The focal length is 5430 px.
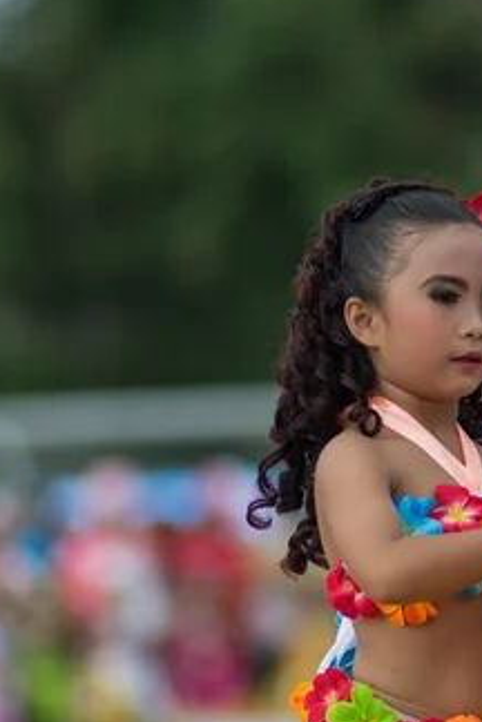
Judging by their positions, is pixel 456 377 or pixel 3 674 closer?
pixel 456 377

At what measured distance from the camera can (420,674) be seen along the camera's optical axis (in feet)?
29.7

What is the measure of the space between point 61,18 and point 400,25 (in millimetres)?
6764

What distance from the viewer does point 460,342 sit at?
9006 mm

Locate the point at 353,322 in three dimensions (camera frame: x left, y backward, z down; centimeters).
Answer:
(-19, -928, -7)

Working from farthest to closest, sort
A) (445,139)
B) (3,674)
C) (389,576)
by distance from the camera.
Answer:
(445,139)
(3,674)
(389,576)

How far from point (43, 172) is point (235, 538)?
42.4 metres

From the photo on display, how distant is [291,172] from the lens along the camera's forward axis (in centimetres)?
7188

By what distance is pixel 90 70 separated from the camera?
257 ft

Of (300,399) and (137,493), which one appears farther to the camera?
(137,493)

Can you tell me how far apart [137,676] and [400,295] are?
24.8 metres

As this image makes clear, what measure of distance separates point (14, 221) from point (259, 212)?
500cm

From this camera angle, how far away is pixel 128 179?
247 ft

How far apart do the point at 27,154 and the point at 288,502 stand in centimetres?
6910

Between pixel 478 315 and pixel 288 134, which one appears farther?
pixel 288 134

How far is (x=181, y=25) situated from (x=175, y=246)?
5.00m

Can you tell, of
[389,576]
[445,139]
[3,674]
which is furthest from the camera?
[445,139]

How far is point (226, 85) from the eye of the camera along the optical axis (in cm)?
7273

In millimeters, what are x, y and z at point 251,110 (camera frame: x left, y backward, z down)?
(-135, -72907, -3365)

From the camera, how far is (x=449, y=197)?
9.39 meters

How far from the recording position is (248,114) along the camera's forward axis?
239 feet

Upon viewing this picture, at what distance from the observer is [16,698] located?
33080 millimetres

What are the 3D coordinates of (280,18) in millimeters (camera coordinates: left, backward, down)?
(-519, -72176, -4544)
